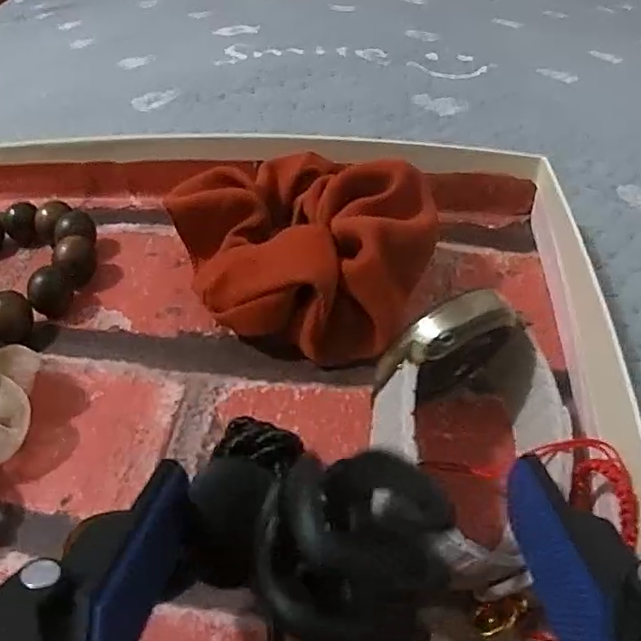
Operator: I'm wondering whether the rust scrunchie is less wide than 10 cm.
Robot: Yep
